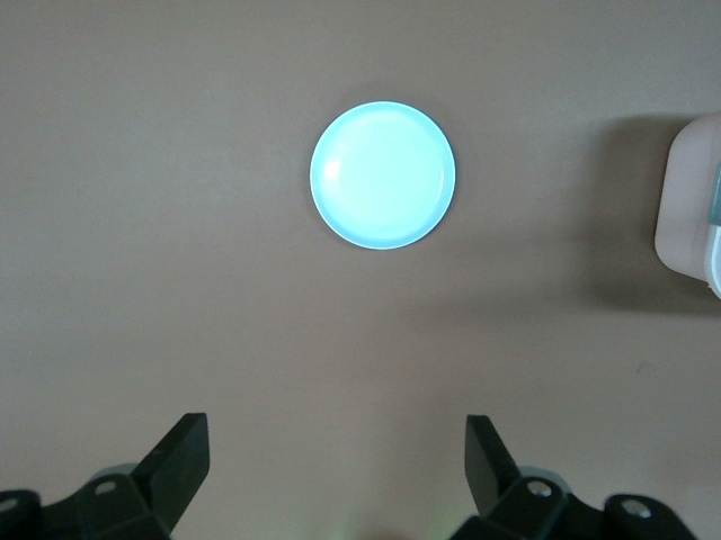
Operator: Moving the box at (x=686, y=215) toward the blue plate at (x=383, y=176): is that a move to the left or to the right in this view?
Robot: Left
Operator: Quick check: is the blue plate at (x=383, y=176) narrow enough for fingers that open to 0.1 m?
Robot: Nope
